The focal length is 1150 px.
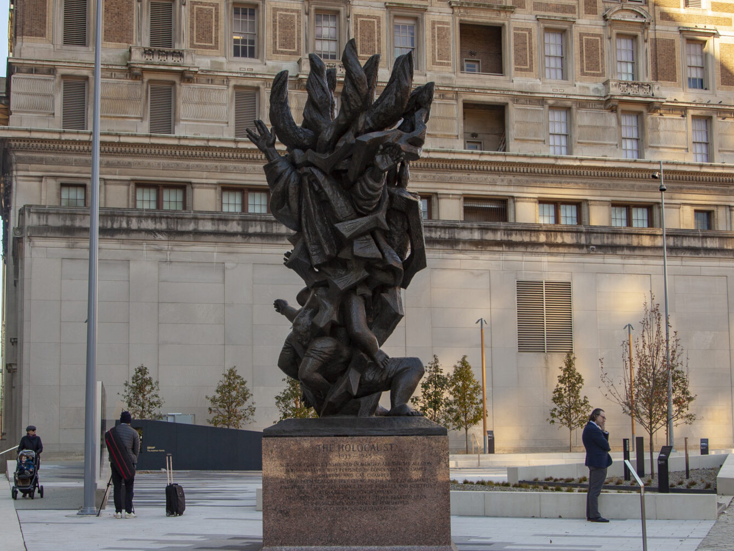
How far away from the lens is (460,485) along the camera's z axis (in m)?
24.2

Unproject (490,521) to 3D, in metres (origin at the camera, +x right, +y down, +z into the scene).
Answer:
(2.07, 4.13, 19.23)

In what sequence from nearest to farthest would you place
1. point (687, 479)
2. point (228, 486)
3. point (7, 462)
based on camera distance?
point (687, 479) < point (228, 486) < point (7, 462)

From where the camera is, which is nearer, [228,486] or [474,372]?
[228,486]

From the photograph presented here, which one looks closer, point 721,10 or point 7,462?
point 7,462

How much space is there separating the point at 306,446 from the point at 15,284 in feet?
151

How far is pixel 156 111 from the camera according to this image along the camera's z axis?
55397 millimetres

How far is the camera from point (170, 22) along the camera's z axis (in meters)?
56.4

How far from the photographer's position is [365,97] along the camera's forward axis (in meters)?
13.4

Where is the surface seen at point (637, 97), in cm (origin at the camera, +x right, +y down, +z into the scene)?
(1423, -934, 6149)

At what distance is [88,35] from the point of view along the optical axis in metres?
55.2

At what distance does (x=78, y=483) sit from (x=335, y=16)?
108ft

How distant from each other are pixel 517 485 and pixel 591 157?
124 feet

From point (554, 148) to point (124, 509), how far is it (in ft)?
144

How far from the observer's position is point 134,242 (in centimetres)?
5126

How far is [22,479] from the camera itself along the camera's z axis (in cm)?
2555

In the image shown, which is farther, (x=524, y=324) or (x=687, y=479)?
(x=524, y=324)

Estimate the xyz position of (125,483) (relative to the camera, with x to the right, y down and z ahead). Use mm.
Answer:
(-4437, 3823, 20886)

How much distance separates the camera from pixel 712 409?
5837 centimetres

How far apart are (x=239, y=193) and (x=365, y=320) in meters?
42.6

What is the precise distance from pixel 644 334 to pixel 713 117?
53.5ft

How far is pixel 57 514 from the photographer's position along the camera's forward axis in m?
22.1

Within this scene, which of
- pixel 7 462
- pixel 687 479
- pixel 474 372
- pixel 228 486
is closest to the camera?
pixel 687 479
